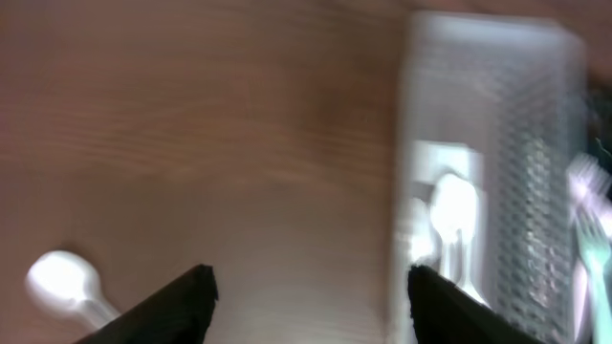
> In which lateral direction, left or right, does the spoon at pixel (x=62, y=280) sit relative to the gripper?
left
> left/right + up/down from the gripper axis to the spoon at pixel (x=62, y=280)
left by 254 mm and down by 168 mm
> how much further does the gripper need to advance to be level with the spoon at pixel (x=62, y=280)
164 mm
